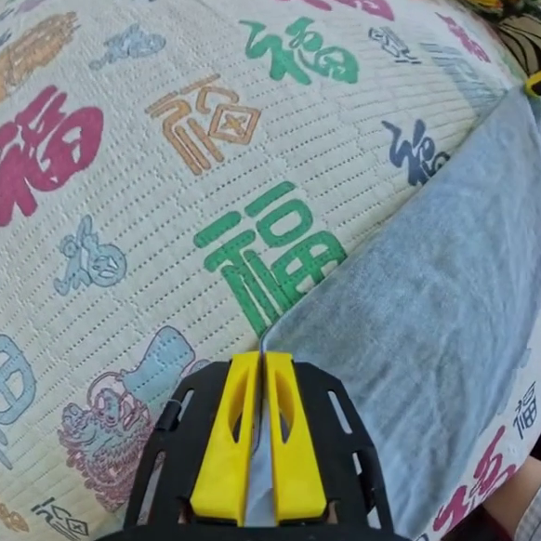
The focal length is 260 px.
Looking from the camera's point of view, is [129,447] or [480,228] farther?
[480,228]

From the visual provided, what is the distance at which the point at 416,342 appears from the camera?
0.222m

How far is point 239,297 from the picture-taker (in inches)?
7.86

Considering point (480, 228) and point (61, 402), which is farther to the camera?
point (480, 228)

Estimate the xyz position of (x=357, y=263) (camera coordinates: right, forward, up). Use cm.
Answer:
(7.3, 21.7, 0.8)

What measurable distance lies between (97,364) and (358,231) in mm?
244

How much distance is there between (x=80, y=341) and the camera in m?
0.175

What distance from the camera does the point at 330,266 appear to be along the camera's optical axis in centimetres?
21.4

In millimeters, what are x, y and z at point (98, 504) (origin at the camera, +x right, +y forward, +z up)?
(-179, 153, -219)

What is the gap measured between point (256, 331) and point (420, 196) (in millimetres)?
204

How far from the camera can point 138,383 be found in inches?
7.08

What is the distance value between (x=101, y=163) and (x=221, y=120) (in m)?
0.105

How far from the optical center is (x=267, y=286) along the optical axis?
0.204 m

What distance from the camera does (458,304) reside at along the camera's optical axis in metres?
0.237

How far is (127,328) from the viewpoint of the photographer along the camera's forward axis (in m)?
0.183

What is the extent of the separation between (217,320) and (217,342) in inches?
0.69

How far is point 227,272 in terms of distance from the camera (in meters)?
0.200

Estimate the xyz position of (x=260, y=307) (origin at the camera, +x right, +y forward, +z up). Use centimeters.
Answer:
(-0.8, 20.2, -2.8)

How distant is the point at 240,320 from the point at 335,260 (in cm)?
9.1

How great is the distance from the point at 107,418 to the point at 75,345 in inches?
2.70
